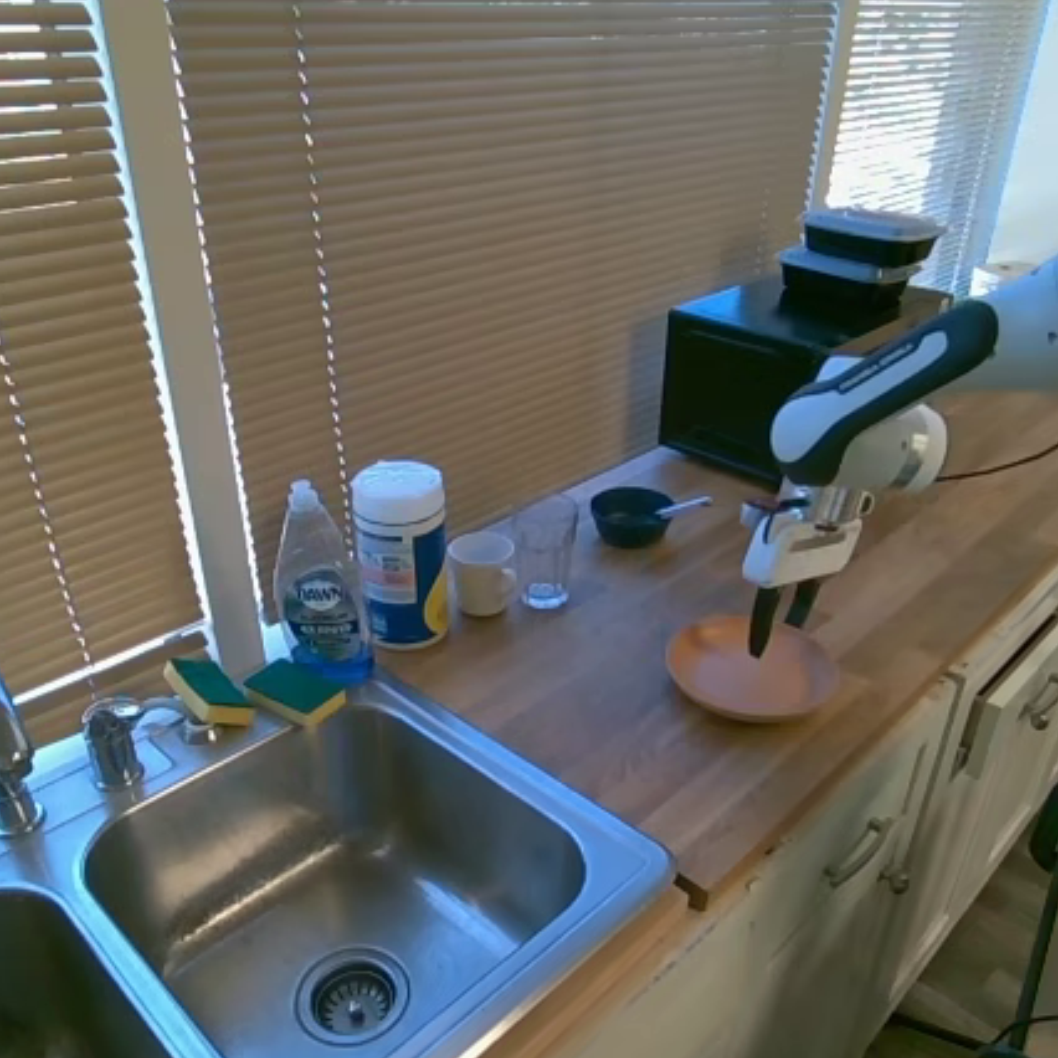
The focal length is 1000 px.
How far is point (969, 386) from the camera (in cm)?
83.7
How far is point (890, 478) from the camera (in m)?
0.982
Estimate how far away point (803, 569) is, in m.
1.124
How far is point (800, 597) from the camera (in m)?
1.195
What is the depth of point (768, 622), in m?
1.128
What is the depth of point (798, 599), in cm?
119.7
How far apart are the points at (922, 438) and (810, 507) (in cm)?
14.8
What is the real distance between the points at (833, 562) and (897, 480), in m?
0.203
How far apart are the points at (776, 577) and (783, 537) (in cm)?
4.7
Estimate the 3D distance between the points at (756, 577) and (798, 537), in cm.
6.8
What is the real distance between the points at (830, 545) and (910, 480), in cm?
17.4
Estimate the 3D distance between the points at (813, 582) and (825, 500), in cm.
13.6
